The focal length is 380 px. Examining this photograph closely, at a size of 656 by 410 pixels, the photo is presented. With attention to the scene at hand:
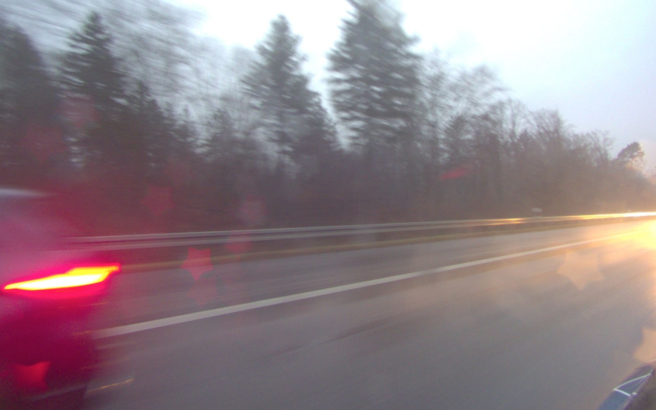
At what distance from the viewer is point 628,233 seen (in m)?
20.4

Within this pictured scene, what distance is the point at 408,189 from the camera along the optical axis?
61.6m

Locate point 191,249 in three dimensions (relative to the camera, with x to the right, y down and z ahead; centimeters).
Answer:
(-482, 153, 1345)

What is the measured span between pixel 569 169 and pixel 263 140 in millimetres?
36369

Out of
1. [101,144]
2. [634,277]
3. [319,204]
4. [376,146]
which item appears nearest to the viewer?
[634,277]

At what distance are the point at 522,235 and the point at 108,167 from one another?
2234 centimetres

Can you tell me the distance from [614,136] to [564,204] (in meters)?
55.0

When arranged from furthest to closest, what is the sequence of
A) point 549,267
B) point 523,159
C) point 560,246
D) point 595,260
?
point 523,159 → point 560,246 → point 595,260 → point 549,267

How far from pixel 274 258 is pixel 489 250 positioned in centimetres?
696

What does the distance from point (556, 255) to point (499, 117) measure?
3358cm

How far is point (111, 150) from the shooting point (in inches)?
1139

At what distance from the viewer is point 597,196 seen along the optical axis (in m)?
53.1

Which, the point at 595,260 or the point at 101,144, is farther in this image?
the point at 101,144

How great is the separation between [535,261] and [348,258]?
4.79 meters

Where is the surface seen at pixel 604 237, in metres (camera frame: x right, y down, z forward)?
(12.30, 1.41, 17.38)

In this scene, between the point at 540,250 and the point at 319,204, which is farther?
the point at 319,204

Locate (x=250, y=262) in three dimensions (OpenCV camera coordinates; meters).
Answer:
(-1.95, 1.38, 9.57)

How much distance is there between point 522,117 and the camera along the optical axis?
245 feet

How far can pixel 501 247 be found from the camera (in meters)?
13.1

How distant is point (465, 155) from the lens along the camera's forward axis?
46.3 m

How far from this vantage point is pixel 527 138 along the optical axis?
42863 mm

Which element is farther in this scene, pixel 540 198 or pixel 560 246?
pixel 540 198

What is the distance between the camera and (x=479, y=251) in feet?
39.6
